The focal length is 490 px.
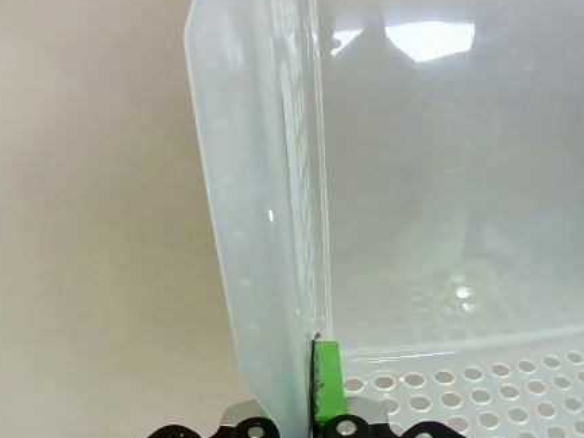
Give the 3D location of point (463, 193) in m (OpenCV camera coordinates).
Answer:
(0.069, -0.011, 0.190)

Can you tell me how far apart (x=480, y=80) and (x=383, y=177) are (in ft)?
0.178

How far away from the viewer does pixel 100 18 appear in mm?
178

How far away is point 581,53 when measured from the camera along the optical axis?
155 millimetres

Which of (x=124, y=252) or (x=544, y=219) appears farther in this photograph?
(x=124, y=252)

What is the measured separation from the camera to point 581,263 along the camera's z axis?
194mm

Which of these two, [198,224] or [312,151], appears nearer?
[312,151]

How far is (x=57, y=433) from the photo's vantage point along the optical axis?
31.4 centimetres

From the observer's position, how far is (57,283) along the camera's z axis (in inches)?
9.63

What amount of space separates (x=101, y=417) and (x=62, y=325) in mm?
79

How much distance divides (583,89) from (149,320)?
0.751 feet

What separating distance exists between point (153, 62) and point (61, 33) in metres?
0.046

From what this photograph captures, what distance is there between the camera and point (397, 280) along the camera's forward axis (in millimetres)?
213

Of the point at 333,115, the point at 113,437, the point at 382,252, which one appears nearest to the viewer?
the point at 333,115

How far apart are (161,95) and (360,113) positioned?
8.0cm

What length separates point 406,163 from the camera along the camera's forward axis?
188 mm

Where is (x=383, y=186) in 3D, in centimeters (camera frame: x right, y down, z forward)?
(3.7, -1.3, 19.3)

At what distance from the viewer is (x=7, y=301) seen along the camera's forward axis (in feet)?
0.849

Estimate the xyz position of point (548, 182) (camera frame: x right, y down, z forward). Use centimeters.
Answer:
(10.5, -1.5, 18.2)

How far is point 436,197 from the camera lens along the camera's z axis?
0.192m

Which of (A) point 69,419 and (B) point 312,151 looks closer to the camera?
(B) point 312,151

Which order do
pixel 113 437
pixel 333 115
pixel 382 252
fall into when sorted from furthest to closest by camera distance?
pixel 113 437
pixel 382 252
pixel 333 115

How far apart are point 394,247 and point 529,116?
78mm
